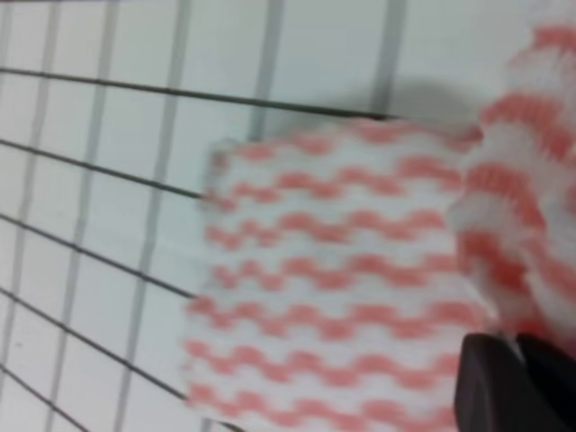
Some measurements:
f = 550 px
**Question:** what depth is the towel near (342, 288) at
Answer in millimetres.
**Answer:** 164 millimetres.

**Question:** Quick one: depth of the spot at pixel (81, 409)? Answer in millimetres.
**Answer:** 249 millimetres.

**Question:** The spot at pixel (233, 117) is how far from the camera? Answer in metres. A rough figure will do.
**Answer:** 0.21 metres.

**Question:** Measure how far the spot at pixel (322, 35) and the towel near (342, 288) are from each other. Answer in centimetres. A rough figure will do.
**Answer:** 9 centimetres.

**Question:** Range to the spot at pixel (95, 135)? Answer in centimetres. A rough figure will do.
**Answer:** 25 centimetres.

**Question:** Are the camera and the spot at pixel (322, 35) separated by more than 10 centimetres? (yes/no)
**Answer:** Yes.

